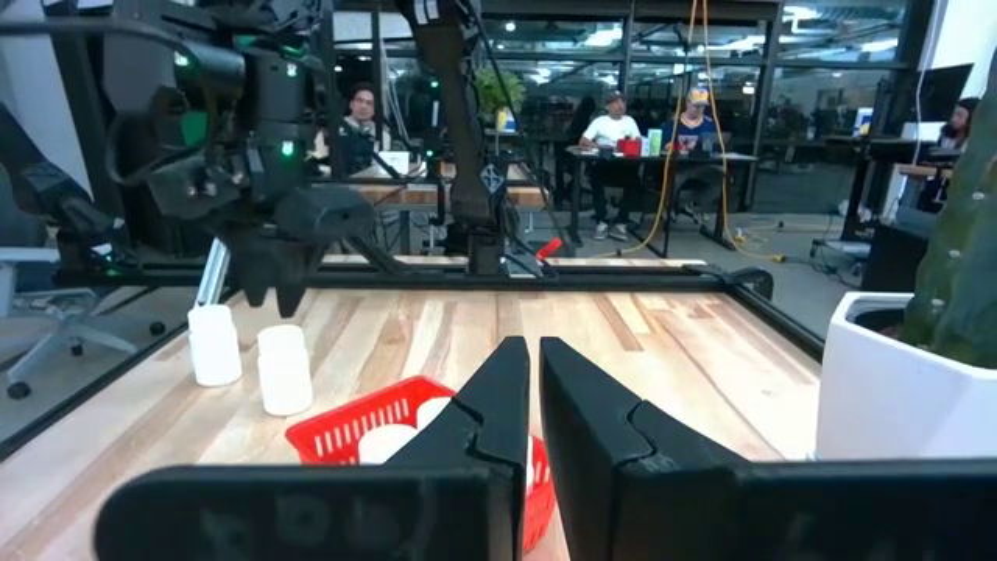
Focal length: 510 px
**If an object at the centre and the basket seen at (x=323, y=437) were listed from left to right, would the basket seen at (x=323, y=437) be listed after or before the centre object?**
Before

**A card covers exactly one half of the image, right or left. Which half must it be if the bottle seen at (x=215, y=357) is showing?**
Right

